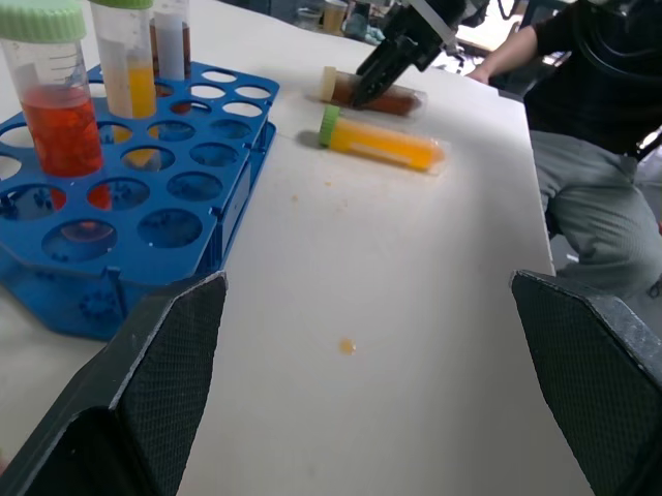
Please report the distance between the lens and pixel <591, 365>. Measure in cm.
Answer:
It's roughly 7.0 cm from the lens.
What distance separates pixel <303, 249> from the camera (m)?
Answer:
Roughly 0.257 m.
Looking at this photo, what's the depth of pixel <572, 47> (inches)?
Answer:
The camera is 39.8 in from pixel <572, 47>.
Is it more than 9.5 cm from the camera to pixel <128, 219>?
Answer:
yes
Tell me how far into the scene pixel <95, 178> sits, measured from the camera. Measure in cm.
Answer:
Estimated at 20.0 cm.
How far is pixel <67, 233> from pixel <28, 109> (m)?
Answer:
Estimated: 0.056 m.
